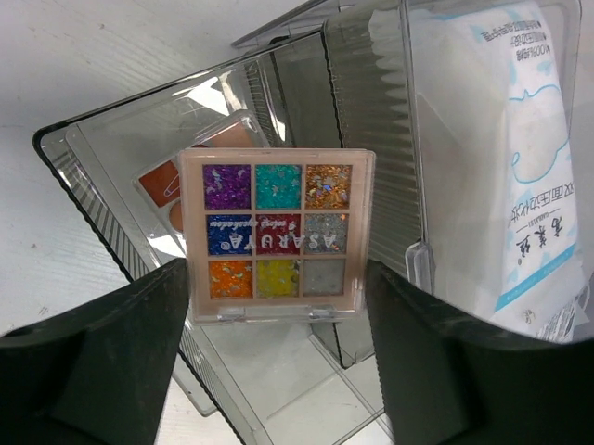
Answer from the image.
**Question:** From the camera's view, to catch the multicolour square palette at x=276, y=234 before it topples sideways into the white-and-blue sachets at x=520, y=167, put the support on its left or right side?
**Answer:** right

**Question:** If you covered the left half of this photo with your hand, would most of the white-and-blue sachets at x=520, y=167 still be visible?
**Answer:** yes

